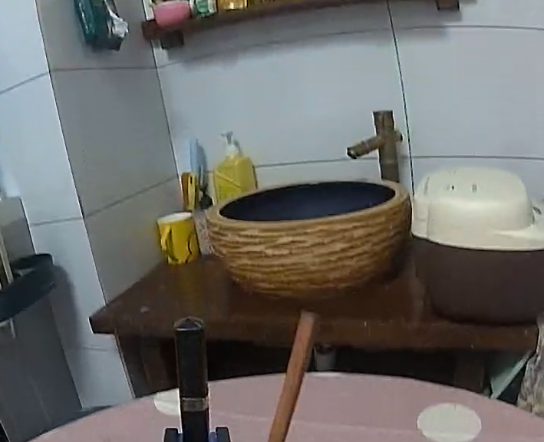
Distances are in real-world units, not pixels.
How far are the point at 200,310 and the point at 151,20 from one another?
28.42 inches

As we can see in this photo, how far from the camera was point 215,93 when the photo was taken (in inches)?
44.90

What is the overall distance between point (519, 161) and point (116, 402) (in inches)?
42.78

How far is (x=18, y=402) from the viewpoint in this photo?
2.692 feet

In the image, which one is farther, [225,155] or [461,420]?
[225,155]

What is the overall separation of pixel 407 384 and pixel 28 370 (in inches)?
30.43

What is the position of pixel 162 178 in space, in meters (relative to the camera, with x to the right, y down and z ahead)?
(-0.267, -0.110, 1.149)

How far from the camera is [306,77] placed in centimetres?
107.4

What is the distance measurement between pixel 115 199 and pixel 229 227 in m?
0.329

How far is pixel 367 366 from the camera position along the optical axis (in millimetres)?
735

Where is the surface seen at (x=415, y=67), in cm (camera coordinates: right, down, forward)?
(32.8, -35.4, 99.9)

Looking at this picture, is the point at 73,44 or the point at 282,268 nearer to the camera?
the point at 282,268

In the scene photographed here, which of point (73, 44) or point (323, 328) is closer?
point (323, 328)

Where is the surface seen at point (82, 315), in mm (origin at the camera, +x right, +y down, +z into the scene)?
(-402, 194, 931)

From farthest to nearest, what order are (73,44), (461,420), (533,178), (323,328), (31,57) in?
(533,178)
(73,44)
(31,57)
(323,328)
(461,420)

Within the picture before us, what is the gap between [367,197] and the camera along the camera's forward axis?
38.42 inches

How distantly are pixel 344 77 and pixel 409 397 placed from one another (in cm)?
76.5

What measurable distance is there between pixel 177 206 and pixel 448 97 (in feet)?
2.361

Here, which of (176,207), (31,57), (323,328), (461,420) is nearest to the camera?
(461,420)

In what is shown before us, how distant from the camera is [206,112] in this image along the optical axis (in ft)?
3.804

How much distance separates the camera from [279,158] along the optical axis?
3.743 feet

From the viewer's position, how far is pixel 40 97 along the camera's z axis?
2.670 ft

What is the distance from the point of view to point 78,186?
2.821ft
